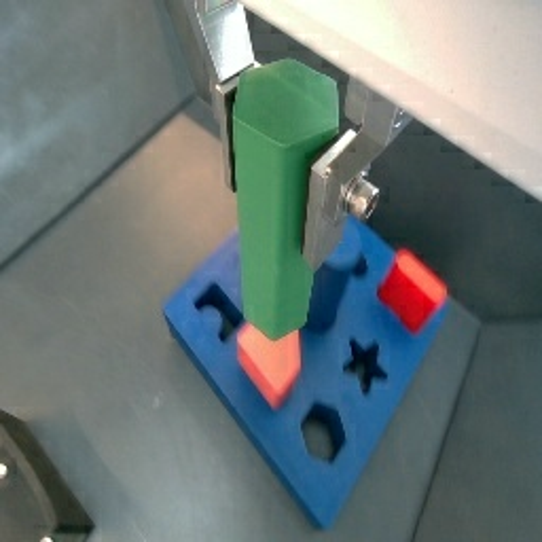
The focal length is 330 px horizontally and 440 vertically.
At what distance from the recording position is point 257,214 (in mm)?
131

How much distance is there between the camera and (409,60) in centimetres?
6.4

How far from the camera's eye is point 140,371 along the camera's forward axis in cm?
37.9

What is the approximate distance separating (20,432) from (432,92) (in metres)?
0.398

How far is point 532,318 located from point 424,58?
0.424 metres

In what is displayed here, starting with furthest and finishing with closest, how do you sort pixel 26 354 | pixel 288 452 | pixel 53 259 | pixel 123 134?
pixel 123 134
pixel 53 259
pixel 26 354
pixel 288 452

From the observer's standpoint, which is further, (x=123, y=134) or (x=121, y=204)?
(x=123, y=134)

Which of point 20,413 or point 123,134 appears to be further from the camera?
point 123,134

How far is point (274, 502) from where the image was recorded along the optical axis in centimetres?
33.4

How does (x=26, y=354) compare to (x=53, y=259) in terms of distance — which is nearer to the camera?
(x=26, y=354)

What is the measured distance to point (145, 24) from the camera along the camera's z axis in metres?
0.512

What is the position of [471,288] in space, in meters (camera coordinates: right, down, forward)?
(0.258, 0.017, 0.410)

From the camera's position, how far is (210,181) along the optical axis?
1.626 ft

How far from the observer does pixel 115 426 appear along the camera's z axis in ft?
1.163

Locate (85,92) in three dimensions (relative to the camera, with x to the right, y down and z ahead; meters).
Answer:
(-0.256, -0.192, 0.468)

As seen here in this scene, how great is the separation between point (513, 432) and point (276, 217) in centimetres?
33.8

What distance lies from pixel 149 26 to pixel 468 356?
1.905ft

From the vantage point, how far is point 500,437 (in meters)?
0.326

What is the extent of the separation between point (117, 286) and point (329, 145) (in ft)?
1.229

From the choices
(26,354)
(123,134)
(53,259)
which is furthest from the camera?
(123,134)

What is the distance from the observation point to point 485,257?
0.375 meters

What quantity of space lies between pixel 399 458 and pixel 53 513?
329mm

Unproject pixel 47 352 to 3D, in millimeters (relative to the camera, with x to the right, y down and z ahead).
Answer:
(-254, 72, 382)
